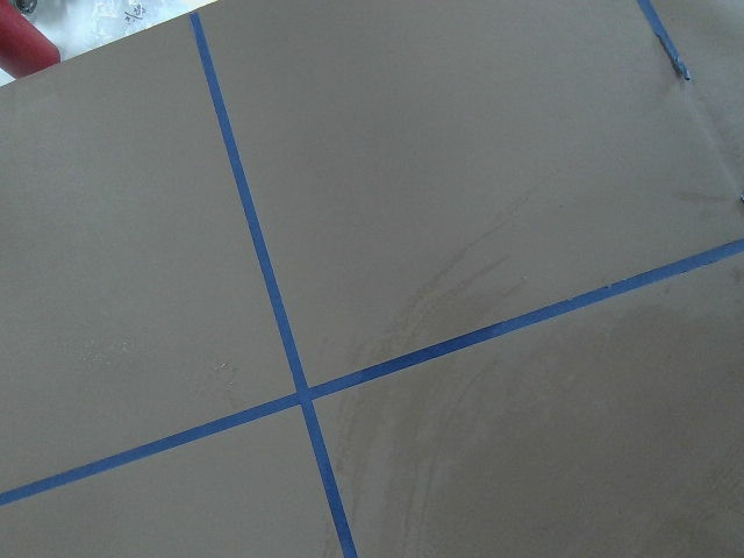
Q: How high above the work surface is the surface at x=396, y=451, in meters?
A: 0.000 m
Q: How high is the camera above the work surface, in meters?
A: 0.454 m
